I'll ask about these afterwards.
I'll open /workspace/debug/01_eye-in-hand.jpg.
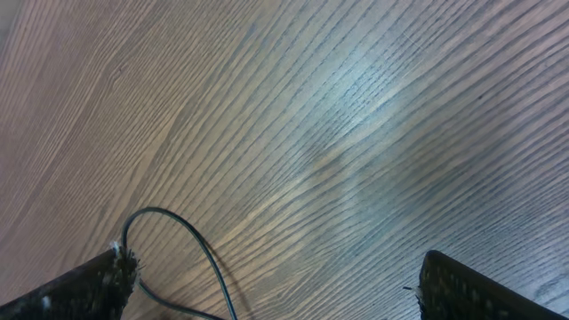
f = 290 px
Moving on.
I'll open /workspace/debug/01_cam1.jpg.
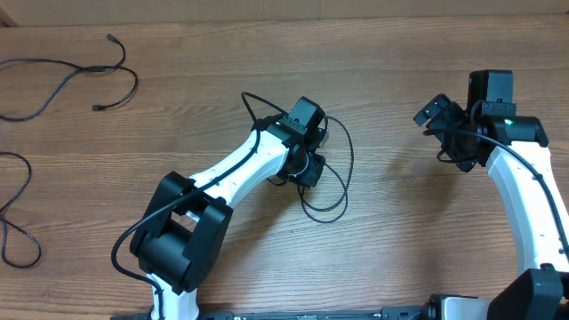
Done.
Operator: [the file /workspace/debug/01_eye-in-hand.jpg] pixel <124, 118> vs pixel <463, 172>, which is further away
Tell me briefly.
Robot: Pixel <124, 118>.
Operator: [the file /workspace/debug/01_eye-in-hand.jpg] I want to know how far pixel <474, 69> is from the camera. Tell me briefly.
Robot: Pixel <474, 69> sits about 19.5 centimetres away.
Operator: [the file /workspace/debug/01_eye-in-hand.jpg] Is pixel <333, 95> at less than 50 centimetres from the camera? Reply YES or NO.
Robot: YES
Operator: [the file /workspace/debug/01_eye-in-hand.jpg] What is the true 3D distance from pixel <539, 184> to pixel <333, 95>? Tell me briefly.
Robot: Somewhere around 15.2 centimetres.
